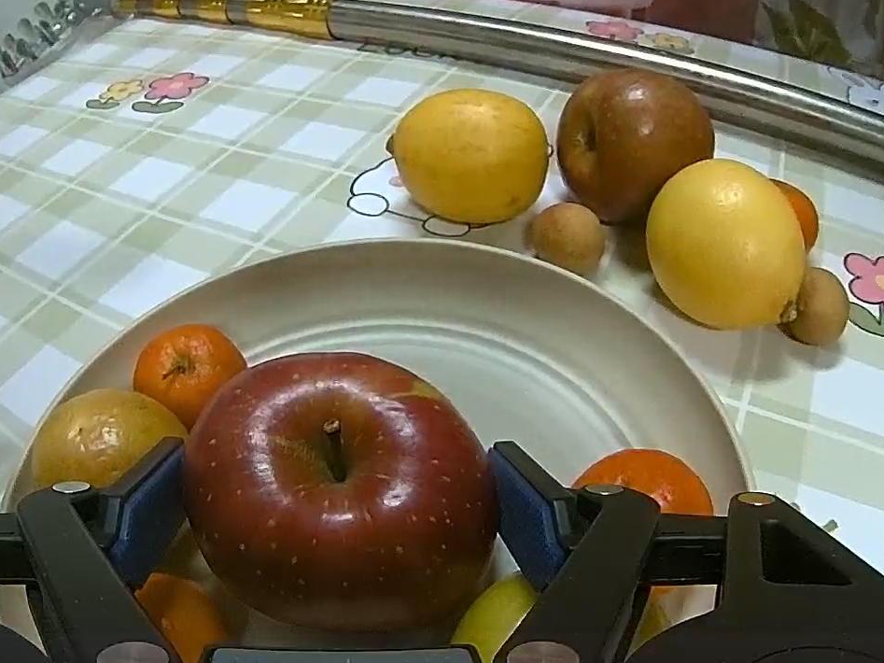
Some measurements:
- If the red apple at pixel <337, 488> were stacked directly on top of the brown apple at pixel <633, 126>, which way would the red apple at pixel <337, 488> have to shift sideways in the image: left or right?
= right
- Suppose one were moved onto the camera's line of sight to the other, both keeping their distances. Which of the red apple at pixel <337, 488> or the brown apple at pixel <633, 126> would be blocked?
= the brown apple
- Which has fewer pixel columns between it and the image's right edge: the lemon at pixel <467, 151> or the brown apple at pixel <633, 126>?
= the brown apple
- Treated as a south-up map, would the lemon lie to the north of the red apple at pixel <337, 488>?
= no
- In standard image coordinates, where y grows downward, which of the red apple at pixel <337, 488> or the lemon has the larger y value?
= the red apple
